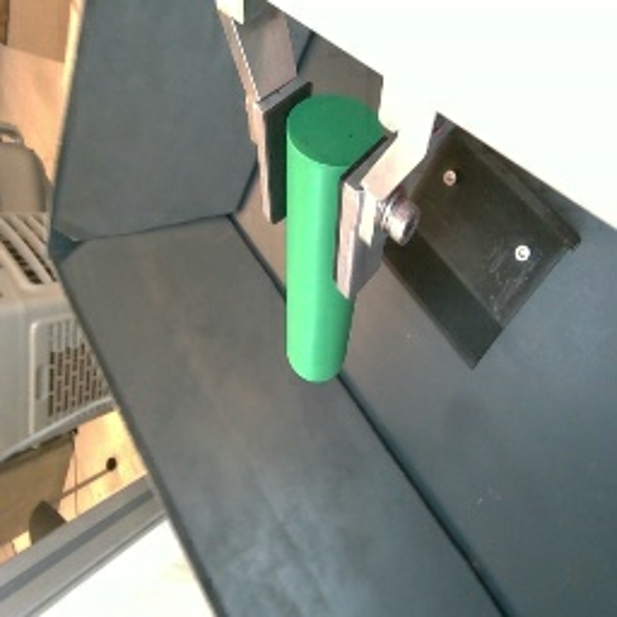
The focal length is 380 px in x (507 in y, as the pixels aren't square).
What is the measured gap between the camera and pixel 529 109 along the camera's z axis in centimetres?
6.1

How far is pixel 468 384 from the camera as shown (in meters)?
0.348

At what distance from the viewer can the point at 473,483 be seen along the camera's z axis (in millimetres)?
357

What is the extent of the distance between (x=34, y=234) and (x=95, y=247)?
4.019 feet

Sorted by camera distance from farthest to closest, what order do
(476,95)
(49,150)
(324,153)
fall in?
(49,150) > (324,153) > (476,95)

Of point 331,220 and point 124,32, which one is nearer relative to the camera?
point 331,220

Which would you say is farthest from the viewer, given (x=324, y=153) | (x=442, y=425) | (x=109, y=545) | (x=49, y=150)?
(x=49, y=150)

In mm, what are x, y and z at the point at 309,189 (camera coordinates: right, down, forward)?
(3, -29, 122)

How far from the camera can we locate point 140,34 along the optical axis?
1.273ft

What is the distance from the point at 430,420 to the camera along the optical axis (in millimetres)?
374

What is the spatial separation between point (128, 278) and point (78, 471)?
2.796 meters

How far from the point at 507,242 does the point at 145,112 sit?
0.387m

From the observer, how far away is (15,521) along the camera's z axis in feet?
8.439

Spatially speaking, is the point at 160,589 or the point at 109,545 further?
the point at 160,589

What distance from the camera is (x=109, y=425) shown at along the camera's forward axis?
2296mm

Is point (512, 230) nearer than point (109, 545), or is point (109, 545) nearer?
point (512, 230)

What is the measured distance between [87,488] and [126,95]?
2.822 m

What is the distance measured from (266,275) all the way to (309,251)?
327 millimetres

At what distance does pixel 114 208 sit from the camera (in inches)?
18.82

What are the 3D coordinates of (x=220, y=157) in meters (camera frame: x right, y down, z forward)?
(-0.097, -0.136, 0.450)

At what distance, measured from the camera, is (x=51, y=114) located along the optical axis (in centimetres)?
283.4

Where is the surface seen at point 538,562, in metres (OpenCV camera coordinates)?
(0.211, 0.170, 0.332)

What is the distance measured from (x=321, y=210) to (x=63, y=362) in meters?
1.295
